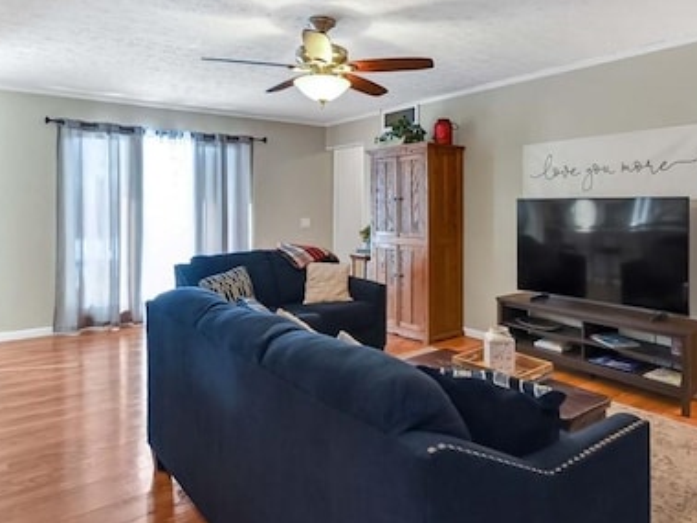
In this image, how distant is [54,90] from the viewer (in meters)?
5.22

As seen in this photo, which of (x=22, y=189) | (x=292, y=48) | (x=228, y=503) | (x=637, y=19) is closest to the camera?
(x=228, y=503)

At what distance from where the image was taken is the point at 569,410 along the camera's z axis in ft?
7.75

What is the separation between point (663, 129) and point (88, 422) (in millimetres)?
4216

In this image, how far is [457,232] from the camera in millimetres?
5221

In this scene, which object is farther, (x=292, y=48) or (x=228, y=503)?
(x=292, y=48)

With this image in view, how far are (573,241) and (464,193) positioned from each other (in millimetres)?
1436

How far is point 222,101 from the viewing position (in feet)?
18.6

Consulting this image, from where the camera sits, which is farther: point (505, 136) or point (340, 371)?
point (505, 136)

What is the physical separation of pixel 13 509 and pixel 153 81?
141 inches

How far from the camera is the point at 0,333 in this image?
5275 mm

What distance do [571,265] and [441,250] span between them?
1.34 meters

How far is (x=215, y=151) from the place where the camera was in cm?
618

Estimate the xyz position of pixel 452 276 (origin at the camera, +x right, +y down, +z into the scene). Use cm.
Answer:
(102, 13, 520)

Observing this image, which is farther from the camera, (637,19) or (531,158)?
(531,158)

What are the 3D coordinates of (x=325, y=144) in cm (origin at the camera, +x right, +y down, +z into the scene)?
(-29, -160, 713)

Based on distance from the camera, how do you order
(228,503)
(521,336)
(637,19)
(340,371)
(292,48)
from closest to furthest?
(340,371), (228,503), (637,19), (292,48), (521,336)

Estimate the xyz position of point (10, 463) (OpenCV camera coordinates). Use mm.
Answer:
(-1703, 1004, 2886)

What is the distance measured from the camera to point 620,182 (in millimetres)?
3879

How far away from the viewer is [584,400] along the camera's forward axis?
8.13 ft

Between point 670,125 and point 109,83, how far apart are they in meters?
4.72

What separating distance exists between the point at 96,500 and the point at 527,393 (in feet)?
6.81

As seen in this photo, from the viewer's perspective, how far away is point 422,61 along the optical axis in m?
2.99
